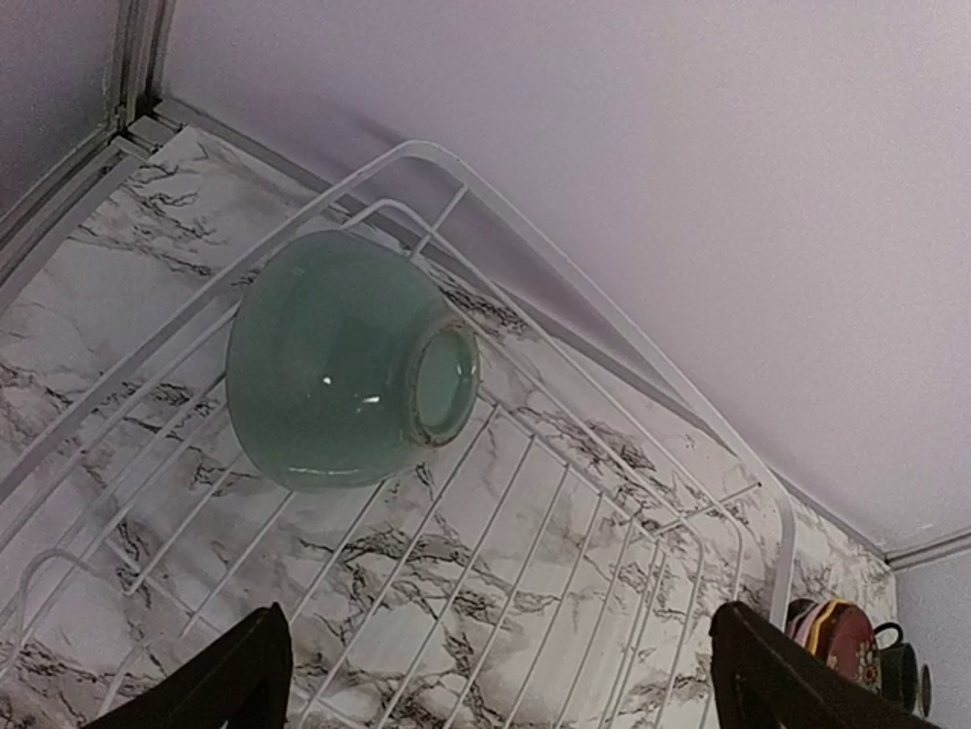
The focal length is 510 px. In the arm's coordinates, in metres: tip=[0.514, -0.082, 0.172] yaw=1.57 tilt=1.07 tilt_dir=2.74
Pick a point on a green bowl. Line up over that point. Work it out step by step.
Green bowl: at (352, 363)
Where the gripper would land: (307, 634)
Gap right in the image: about -0.018 m, ignoring height (the point only appears right of the landing spot because of the viewpoint)
Gap up in the image: about 0.091 m
Image right, in the arm's axes = (cos(yaw), sin(yaw)) = (cos(1.57), sin(1.57)) = (0.001, 1.000)
Image up, in the arm's axes = (-sin(yaw), cos(yaw)) = (-1.000, 0.001)
Move = gap right * image right + gap up * image up = -0.018 * (0.001, 1.000) + 0.091 * (-1.000, 0.001) = (-0.091, -0.018) m
Target = tip + move = (0.514, -0.082) + (-0.091, -0.018) = (0.423, -0.100) m
Length of the move = sqrt((-0.091)^2 + (-0.018)^2) = 0.093 m
Already lined up (within 0.02 m)? 0.093 >= 0.02, so no
